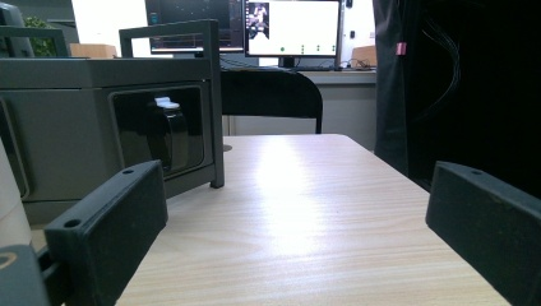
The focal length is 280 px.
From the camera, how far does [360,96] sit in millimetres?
1648

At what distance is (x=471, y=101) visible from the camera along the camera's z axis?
3.816 ft

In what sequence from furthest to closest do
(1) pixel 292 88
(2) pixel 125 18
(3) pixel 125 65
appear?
(2) pixel 125 18
(1) pixel 292 88
(3) pixel 125 65

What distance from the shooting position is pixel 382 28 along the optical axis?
4.240 feet

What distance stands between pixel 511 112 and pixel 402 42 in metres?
0.51

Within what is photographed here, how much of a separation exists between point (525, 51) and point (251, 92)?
1014mm

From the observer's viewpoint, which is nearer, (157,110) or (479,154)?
(157,110)

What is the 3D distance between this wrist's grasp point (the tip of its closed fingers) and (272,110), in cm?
85.9

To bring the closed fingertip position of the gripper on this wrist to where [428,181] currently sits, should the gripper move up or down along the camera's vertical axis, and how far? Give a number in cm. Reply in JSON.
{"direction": "down", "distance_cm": 12.9}

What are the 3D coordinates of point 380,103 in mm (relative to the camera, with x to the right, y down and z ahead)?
(531, -235, 1321)

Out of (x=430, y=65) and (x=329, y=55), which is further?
(x=329, y=55)

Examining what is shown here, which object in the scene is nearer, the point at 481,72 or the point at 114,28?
the point at 481,72

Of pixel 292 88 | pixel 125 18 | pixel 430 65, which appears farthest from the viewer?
pixel 125 18

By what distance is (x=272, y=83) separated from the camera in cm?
94.3

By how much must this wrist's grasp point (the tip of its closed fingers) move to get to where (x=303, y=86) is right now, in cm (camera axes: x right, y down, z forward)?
(10.4, -23.1, 81.9)

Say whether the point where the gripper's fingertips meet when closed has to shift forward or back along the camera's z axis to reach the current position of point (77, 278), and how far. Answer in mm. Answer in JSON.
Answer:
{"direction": "back", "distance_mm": 55}

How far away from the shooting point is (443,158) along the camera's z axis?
1.27 m

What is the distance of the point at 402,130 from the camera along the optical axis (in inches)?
49.23

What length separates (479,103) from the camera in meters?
1.15

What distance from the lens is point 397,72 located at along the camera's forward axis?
49.55 inches

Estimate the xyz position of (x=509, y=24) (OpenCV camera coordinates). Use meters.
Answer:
(0.902, -0.482, 1.038)

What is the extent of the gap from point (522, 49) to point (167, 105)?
1.36 metres

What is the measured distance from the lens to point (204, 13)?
1.75 m

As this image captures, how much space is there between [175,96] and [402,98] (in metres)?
1.28

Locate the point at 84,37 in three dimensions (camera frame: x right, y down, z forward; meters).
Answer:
(-2.492, -1.562, 3.724)

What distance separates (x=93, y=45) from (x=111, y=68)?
4.34 meters
